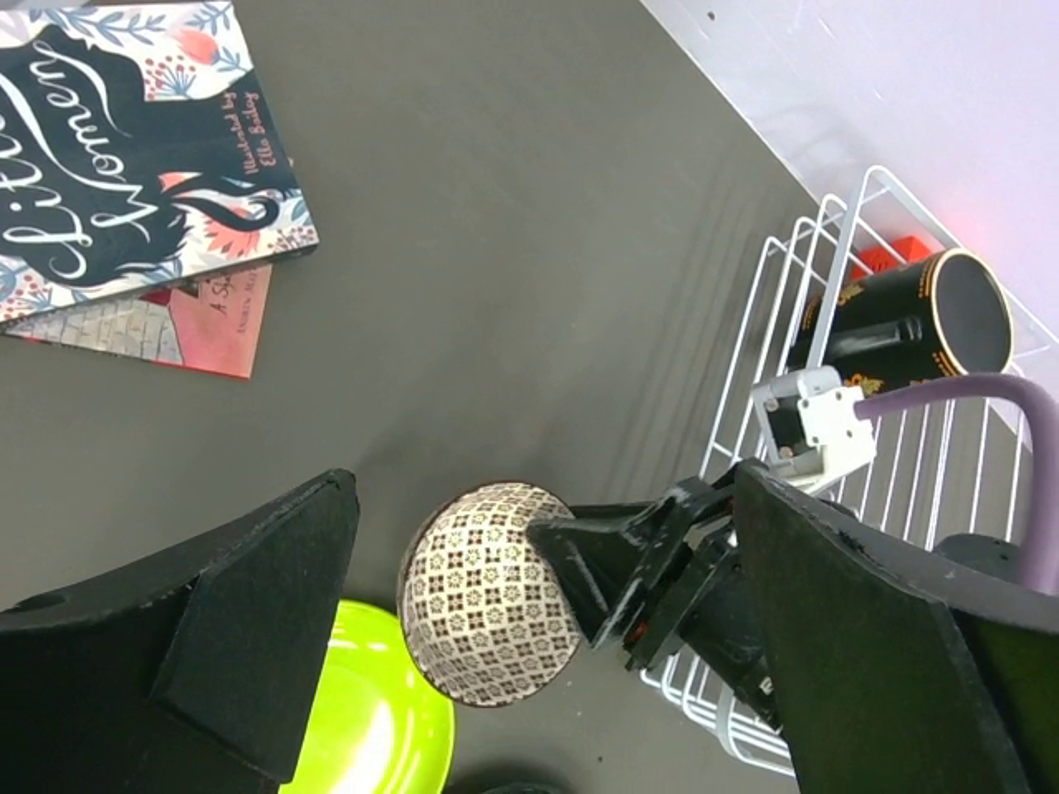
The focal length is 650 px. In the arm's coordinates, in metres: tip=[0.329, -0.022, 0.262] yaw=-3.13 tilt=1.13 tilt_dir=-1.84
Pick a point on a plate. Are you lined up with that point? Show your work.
Plate: at (381, 735)
Going straight down, the gripper lands at: (319, 502)
Gap right in the image ~ 0.040 m
Gap up in the image ~ -0.125 m
Image right, in the arm's axes = (cos(yaw), sin(yaw)) = (cos(-3.13), sin(-3.13)) = (-1.000, -0.012)
Image up, in the arm's axes = (-sin(yaw), cos(yaw)) = (0.012, -1.000)
Move = gap right * image right + gap up * image up = 0.040 * (-1.000, -0.012) + (-0.125) * (0.012, -1.000) = (-0.042, 0.125) m
New position = tip + move = (0.329, -0.022) + (-0.042, 0.125) = (0.287, 0.103) m
Length of the move = sqrt((-0.042)**2 + 0.125**2) = 0.132 m
Lined up (within 0.02 m)? 0.132 >= 0.02, so no
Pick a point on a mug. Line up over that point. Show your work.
Mug: at (932, 318)
Going straight down, the gripper lands at: (319, 502)
Gap right in the image ~ 0.364 m
Gap up in the image ~ 0.126 m
Image right, in the arm's axes = (cos(yaw), sin(yaw)) = (cos(-3.13), sin(-3.13)) = (-1.000, -0.012)
Image up, in the arm's axes = (-sin(yaw), cos(yaw)) = (0.012, -1.000)
Move = gap right * image right + gap up * image up = 0.364 * (-1.000, -0.012) + 0.126 * (0.012, -1.000) = (-0.362, -0.130) m
New position = tip + move = (0.329, -0.022) + (-0.362, -0.130) = (-0.033, -0.152) m
Length of the move = sqrt((-0.362)**2 + (-0.130)**2) = 0.385 m
Lined up before moving (within 0.02 m)? 0.385 >= 0.02, so no
